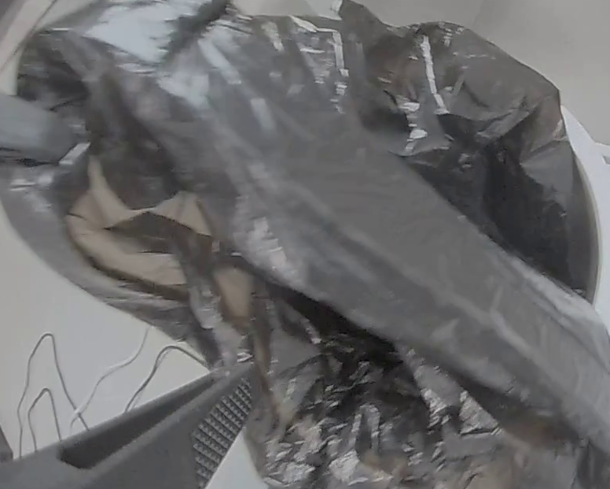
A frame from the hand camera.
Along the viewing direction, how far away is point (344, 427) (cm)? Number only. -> 20.5
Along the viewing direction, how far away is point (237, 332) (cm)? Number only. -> 20.8
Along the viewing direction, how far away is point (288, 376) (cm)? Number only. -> 21.7
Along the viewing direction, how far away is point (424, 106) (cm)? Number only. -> 15.7
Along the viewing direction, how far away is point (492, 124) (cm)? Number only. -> 14.9
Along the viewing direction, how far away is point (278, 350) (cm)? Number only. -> 21.4
